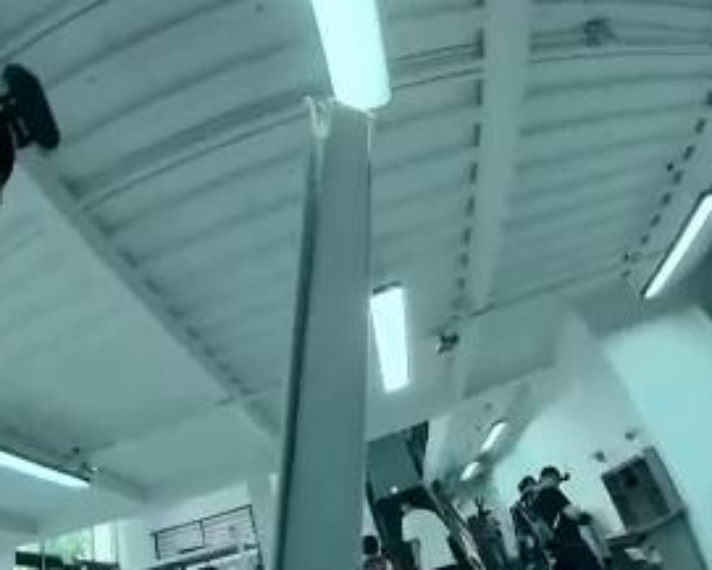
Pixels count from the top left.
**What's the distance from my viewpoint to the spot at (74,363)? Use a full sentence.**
The spot at (74,363) sits 222.7 centimetres from the camera.

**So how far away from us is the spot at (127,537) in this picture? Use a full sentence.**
Measured from the camera, the spot at (127,537) is 341.5 centimetres away.

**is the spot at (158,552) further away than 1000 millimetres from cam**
yes

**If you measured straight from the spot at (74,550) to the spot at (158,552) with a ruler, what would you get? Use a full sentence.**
A straight line from the spot at (74,550) to the spot at (158,552) would be 110.8 centimetres long.

